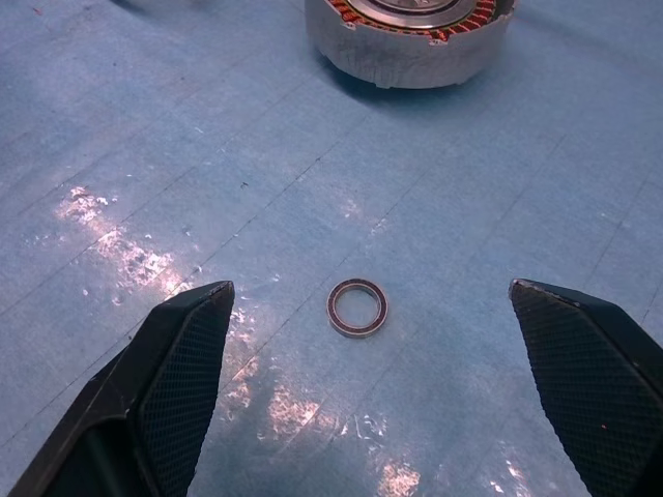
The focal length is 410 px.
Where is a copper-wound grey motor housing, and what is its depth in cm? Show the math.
Location: (390, 56)
Opposite edges: (314, 44), (500, 44)
Apparent size = 500 - 314 = 186 px
True size ~ 9.2 cm
Depth = focal length * true size / apparent size = 410 * 9.2 / 186 = 20.3 cm
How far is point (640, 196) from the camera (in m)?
0.193
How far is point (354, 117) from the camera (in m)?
0.210
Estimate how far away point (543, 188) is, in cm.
19.4
